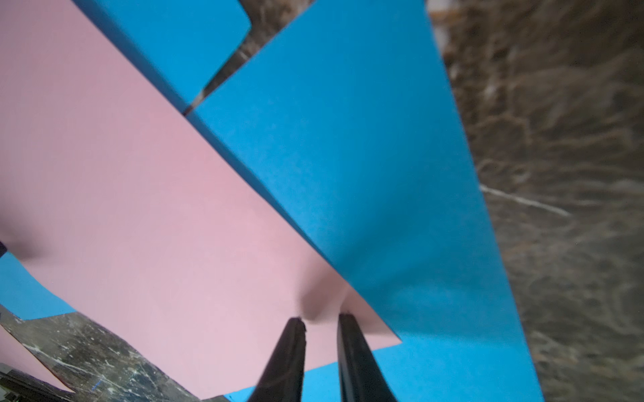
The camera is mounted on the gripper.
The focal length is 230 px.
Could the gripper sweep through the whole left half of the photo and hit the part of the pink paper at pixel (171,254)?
Yes.
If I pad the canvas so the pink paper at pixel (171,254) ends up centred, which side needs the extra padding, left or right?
Left.
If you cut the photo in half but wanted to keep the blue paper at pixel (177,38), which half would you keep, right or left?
Left.
